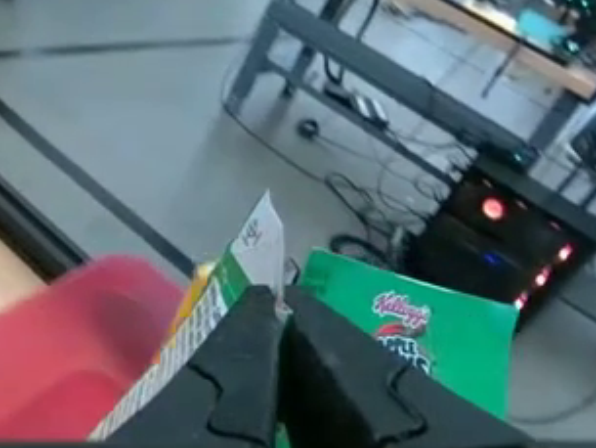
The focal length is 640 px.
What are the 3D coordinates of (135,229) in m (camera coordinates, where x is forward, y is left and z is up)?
(1.895, 0.500, -0.018)

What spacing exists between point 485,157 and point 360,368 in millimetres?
2346

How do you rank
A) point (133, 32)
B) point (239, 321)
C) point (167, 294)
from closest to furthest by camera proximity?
point (239, 321)
point (167, 294)
point (133, 32)

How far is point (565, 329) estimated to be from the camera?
264.8cm

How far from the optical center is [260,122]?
2945 millimetres

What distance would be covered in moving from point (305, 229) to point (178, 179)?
19.66 inches

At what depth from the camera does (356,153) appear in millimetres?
3143

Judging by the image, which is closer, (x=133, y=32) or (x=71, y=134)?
(x=71, y=134)

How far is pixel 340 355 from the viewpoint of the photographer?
0.079 metres

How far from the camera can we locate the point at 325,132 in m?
3.195

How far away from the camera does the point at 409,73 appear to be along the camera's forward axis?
245.3 centimetres

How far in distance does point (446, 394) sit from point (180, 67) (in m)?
3.114

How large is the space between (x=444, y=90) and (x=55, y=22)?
5.761 ft

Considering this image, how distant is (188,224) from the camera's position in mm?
2030

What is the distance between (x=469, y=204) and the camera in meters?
2.280

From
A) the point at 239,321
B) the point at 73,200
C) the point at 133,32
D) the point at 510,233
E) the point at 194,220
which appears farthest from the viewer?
the point at 133,32

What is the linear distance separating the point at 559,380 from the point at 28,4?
270.7 centimetres

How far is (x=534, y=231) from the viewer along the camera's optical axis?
2.226 metres

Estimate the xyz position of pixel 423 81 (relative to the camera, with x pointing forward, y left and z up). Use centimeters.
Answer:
(244.2, -46.0, 53.8)

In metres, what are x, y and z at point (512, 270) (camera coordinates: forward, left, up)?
(2.295, -0.726, -0.159)

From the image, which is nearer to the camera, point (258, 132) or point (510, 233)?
point (510, 233)

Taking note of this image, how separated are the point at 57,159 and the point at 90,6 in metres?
1.497

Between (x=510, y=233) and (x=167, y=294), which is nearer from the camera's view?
(x=167, y=294)
